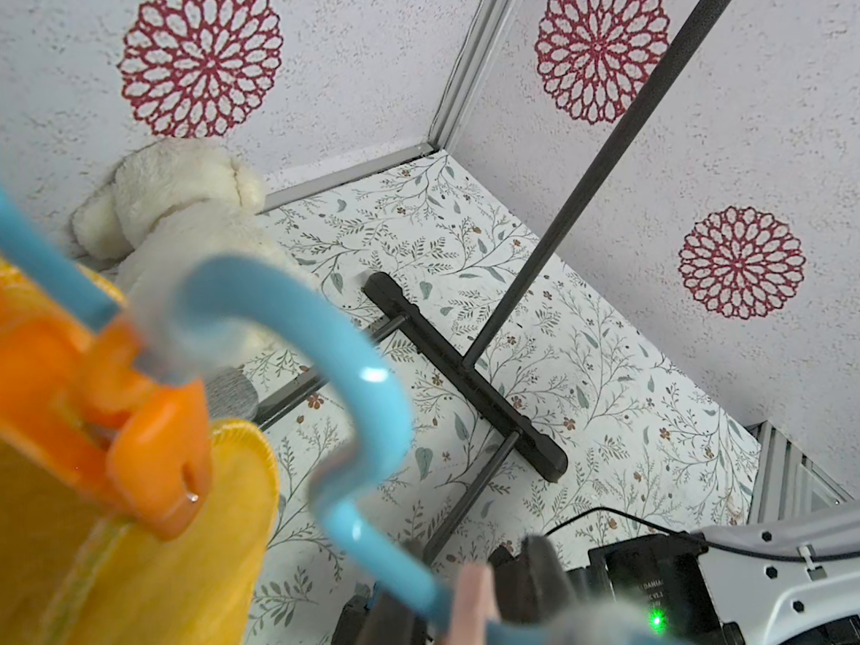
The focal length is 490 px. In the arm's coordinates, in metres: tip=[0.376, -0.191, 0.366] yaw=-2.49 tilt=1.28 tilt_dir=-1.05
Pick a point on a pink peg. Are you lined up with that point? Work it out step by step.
Pink peg: at (471, 629)
Spot straight below the gripper: below the image
Gap right in the image ≈ -0.010 m
Gap up in the image ≈ -0.014 m, ignoring height (the point only appears above the landing spot because of the viewpoint)
Image right, in the arm's axes = (cos(yaw), sin(yaw)) = (cos(-2.49), sin(-2.49)) = (-0.795, -0.606)
Image up, in the arm's axes = (-sin(yaw), cos(yaw)) = (0.606, -0.795)
Move = gap right × image right + gap up × image up = -0.010 × (-0.795, -0.606) + (-0.014) × (0.606, -0.795) = (-0.001, 0.017) m
New position = tip + move = (0.376, -0.191) + (-0.001, 0.017) = (0.375, -0.174) m
Distance to move = √((-0.001)² + 0.017²) = 0.017 m
Lined up (within 0.02 m)? 0.017 < 0.02, so yes
